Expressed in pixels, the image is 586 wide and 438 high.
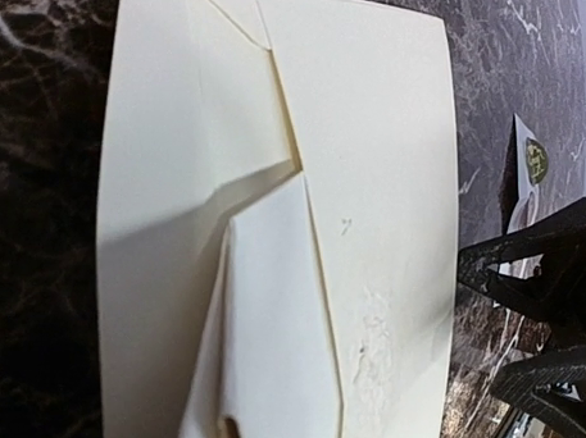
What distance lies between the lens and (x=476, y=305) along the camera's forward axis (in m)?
0.214

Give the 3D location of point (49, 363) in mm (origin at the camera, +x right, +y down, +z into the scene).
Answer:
(-39, 23, 61)

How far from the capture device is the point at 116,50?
0.065 m

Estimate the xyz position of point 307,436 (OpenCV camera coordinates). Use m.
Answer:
(0.005, 0.060, 0.112)

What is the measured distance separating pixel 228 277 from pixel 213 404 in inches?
1.08

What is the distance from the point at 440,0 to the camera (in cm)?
15.1

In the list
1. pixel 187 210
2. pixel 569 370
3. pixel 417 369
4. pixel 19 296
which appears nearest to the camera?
pixel 19 296

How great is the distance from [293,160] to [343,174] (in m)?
0.019

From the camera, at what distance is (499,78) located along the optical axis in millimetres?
209

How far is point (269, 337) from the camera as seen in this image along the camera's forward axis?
0.096m

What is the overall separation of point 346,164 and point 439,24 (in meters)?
0.083

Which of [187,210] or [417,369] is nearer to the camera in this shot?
[187,210]

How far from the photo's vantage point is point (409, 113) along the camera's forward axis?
13.4 cm

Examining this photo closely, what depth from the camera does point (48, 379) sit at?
2.41 inches

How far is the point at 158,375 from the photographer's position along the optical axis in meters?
0.076

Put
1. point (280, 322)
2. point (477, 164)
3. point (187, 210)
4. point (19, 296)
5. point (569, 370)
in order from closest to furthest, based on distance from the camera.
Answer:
point (19, 296) → point (187, 210) → point (280, 322) → point (569, 370) → point (477, 164)

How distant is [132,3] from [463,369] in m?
0.226

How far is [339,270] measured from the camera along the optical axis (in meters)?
0.113

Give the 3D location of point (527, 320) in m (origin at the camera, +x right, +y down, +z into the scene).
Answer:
(0.205, 0.084, 0.339)

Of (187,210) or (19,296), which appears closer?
(19,296)

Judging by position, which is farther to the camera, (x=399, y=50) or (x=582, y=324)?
(x=582, y=324)

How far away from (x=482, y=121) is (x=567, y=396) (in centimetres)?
12.5

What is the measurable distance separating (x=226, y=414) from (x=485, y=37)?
0.199 m
